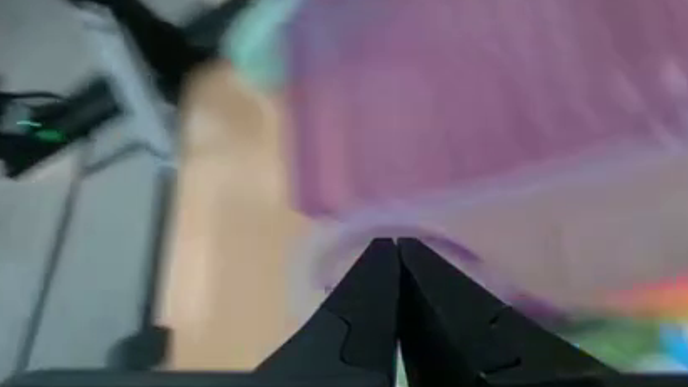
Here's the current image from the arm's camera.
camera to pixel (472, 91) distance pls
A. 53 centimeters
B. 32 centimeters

B

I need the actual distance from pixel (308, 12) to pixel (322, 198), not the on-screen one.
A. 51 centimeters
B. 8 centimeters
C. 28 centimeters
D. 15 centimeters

D

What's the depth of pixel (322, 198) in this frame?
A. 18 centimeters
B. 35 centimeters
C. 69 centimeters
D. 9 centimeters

B

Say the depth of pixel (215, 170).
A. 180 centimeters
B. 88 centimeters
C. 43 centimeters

C

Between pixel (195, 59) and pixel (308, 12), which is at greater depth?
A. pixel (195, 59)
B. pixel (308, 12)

A

